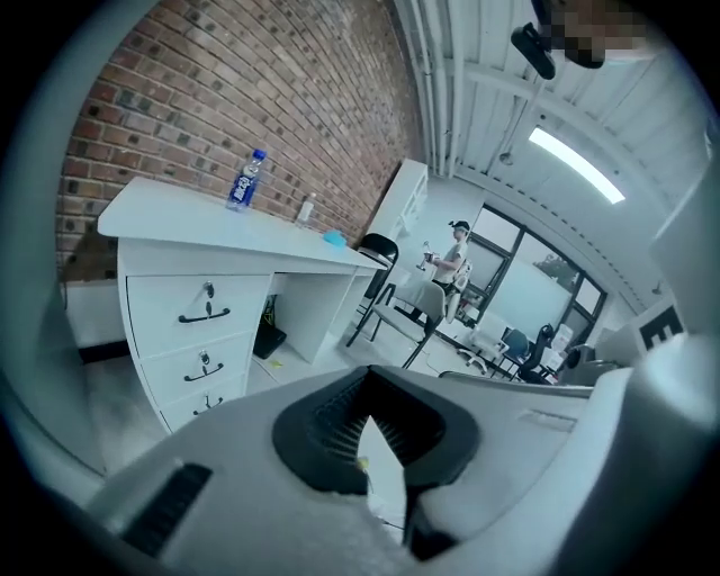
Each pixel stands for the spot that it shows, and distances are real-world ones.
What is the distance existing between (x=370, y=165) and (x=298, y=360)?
163.5 cm

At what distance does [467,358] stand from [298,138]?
320.3cm

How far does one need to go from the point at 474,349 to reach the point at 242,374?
3058 mm

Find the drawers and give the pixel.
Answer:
[169,344]

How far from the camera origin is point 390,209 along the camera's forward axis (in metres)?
1.74

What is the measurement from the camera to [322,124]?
749 mm

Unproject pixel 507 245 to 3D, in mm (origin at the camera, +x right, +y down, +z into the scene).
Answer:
(2677, -651, 2604)

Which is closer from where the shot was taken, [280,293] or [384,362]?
[280,293]

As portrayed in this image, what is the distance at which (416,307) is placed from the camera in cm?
145.9

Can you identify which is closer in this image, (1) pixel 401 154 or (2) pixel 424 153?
(1) pixel 401 154

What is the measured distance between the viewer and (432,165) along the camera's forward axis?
2463mm

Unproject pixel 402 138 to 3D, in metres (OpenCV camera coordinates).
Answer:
(0.397, -1.518, 1.487)

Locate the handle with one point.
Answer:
(205,315)

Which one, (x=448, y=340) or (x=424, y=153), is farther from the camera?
(x=448, y=340)

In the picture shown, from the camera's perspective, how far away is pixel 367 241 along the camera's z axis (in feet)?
5.80

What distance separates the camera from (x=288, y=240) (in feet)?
1.46

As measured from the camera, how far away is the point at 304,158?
80.6 cm

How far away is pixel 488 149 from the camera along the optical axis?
176.3cm

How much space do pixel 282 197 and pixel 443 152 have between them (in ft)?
7.78
